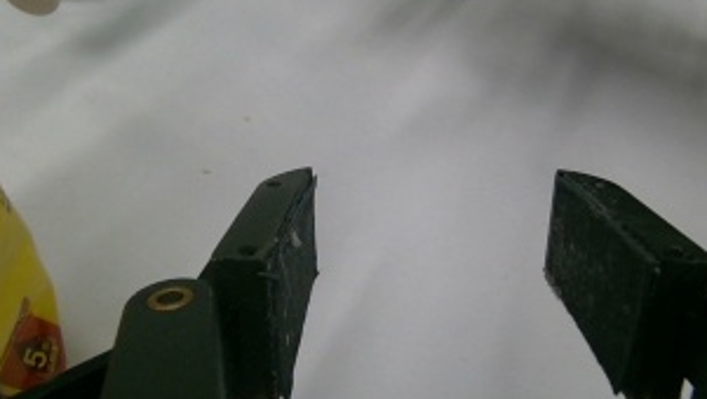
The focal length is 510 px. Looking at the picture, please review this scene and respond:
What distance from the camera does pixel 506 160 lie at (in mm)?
231

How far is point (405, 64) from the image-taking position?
250 mm

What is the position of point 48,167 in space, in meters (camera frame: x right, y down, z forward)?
(-0.106, -0.011, 0.183)

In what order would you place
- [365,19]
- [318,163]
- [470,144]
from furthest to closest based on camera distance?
[365,19]
[470,144]
[318,163]

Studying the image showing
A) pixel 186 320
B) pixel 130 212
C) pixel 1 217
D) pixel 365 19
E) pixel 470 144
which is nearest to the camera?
pixel 186 320

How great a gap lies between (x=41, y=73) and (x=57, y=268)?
0.08m

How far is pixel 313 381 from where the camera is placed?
0.17 m

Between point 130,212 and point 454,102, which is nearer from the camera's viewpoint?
point 130,212

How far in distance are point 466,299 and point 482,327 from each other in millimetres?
12

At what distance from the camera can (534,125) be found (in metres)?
0.25

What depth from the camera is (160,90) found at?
21.0cm

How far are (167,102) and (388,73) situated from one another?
0.327 feet

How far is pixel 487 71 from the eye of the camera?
0.853 ft

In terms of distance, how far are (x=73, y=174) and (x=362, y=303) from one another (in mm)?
111

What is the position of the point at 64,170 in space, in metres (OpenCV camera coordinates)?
(-0.101, -0.010, 0.184)

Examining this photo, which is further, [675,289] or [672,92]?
[672,92]

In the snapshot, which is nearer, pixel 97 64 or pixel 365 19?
pixel 97 64

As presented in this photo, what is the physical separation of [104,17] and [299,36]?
0.273 ft

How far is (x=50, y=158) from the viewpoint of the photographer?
18.5 centimetres

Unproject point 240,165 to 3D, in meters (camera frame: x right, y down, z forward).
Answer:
(-0.043, -0.013, 0.200)

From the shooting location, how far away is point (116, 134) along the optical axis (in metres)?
0.20

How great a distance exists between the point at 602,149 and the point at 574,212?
0.591 feet

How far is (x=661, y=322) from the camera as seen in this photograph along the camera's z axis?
7.2 cm
